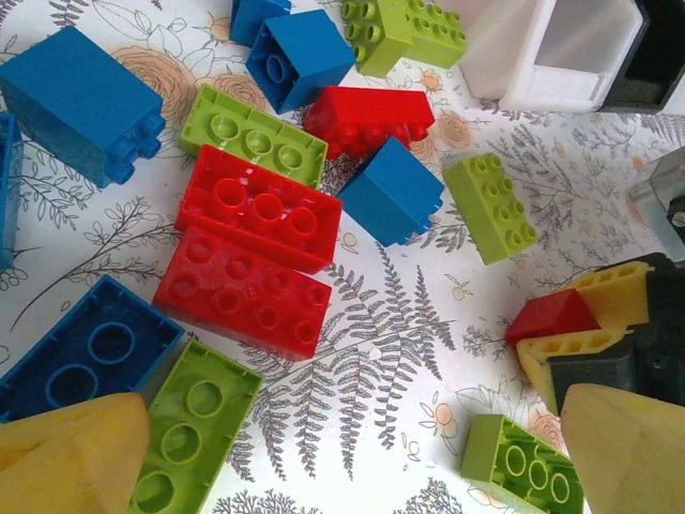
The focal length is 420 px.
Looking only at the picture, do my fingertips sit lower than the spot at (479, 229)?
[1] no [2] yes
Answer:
2
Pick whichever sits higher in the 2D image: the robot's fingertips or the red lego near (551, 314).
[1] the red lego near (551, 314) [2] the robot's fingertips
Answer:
1
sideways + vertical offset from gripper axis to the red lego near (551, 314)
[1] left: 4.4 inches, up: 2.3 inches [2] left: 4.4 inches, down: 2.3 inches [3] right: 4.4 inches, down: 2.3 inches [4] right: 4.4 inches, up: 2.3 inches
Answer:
3
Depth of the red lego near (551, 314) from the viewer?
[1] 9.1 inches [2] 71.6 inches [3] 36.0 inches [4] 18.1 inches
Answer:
1
